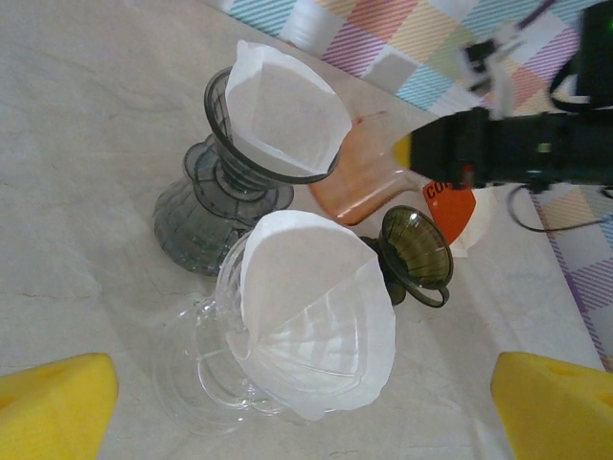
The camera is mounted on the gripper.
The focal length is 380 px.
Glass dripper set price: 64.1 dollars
Q1. Does the coffee filter near x=316, y=317 lie farther from the camera than the spot at pixel x=421, y=144? Write 1 for yes and 0 for no.
A1. 0

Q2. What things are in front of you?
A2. I can see paper filters in glass drippers, a small green cup-like piece, an orange-brown translucent item, an orange-and-white item with lettering, a checked cloth and parts of a gripper.

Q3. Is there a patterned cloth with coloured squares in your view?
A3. Yes, there is

Q4. Camera distance of the spot at pixel x=277, y=154 in cm?
A4. approximately 23.1 cm

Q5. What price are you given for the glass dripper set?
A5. 64.1 dollars

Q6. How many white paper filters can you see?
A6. Two

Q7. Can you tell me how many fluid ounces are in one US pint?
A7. One US pint is 16 US fluid ounces.

